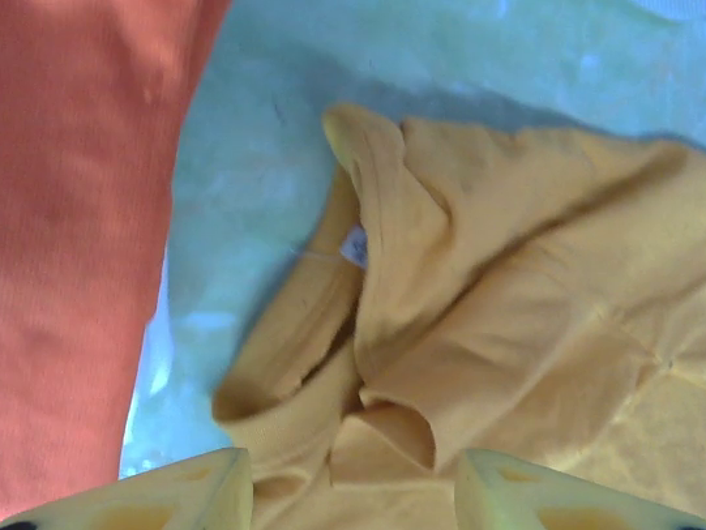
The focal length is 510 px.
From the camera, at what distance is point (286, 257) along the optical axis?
210 millimetres

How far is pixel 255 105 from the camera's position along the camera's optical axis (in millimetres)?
200

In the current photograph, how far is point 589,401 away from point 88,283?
0.835ft

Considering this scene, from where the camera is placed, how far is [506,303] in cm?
23.9

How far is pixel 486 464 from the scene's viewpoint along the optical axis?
8.1cm

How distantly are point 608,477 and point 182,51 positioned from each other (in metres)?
0.303

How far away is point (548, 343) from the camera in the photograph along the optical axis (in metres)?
0.246

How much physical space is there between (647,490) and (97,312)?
32.1 cm

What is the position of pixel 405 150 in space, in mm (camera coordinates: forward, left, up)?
(204, -21, 45)

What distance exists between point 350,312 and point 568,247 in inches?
4.80

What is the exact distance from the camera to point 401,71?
220mm

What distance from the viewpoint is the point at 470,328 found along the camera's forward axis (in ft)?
0.735

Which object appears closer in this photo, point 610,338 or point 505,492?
point 505,492

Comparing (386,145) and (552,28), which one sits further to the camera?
(552,28)

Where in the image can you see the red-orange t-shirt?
(48, 230)

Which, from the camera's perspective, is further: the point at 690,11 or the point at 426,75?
the point at 690,11

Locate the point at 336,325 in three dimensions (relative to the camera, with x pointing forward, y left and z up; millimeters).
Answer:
(216, 7, -26)

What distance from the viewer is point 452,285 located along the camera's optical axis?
0.224m
